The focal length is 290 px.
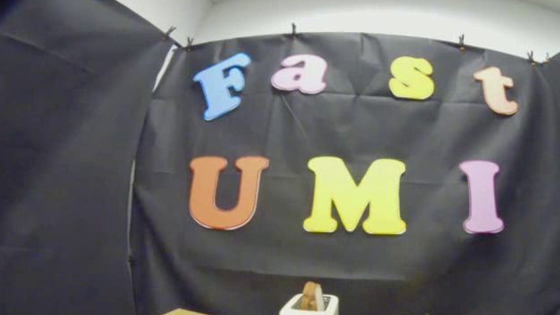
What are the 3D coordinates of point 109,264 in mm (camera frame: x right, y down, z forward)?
(-740, 433, 991)

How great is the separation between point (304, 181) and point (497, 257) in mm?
756

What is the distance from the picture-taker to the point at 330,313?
0.543m

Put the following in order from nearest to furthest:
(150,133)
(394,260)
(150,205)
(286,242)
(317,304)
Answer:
(317,304) < (394,260) < (286,242) < (150,205) < (150,133)

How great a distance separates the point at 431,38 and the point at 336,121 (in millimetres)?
745

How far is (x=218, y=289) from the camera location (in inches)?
37.67

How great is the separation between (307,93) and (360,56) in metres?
0.320

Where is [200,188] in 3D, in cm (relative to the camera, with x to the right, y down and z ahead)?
(-32.6, 12.8, 116.4)

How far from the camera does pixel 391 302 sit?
0.766 meters

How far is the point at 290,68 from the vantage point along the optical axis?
1.306 meters

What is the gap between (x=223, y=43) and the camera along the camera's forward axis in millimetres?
1530

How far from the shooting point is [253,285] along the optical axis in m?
0.924

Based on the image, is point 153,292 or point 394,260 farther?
point 153,292

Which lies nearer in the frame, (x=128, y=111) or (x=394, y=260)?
(x=394, y=260)

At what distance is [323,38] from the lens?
4.396ft

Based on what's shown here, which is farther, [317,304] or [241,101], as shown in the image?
[241,101]

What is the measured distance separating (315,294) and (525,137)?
103.1cm

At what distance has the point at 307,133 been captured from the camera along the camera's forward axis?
1.133 meters

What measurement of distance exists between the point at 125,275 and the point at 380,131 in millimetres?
1246

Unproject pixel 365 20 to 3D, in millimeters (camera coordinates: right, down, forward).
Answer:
(393, -896, 1401)

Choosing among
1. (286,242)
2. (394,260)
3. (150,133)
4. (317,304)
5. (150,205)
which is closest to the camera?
(317,304)

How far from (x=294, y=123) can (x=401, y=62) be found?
1.883ft

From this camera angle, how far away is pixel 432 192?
890mm
